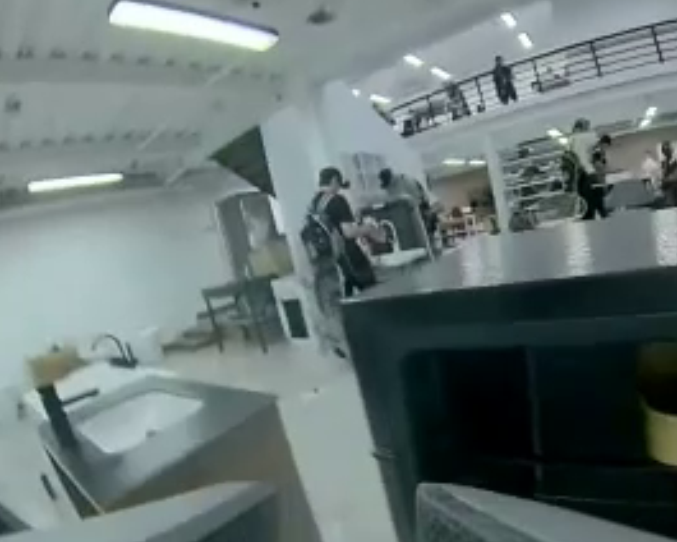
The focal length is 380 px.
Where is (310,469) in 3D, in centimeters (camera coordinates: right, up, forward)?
(-14.5, -101.1, 183.3)

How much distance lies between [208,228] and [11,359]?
9.605ft

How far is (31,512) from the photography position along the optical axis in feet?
5.692

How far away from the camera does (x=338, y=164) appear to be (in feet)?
12.929

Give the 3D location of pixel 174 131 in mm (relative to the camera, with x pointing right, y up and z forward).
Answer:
(-1939, 1668, 4294)

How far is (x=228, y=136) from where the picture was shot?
452.2 cm

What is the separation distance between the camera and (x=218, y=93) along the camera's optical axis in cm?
351.0

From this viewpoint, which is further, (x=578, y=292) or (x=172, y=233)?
(x=172, y=233)

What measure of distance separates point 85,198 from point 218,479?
471.4 centimetres

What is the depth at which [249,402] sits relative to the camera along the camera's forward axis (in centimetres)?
96.4

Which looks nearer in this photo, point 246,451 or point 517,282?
point 517,282

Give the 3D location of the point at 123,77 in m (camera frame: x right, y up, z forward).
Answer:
(-1.699, 1.547, 2.695)

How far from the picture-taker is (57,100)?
2.787m

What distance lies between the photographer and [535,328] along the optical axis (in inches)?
6.85

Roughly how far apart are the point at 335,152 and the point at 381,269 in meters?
1.514

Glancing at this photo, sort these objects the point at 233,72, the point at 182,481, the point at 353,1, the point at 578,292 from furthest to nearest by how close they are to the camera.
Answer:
the point at 233,72, the point at 353,1, the point at 182,481, the point at 578,292

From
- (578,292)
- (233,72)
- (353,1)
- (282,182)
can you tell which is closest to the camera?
(578,292)

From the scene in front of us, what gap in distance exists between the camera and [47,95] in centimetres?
265.7

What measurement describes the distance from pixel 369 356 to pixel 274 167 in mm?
4199

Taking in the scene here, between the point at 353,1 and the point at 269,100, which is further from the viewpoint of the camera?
the point at 269,100

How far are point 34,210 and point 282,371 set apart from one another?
11.587ft

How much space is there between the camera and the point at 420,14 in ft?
9.755

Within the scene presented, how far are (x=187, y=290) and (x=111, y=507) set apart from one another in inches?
180.68
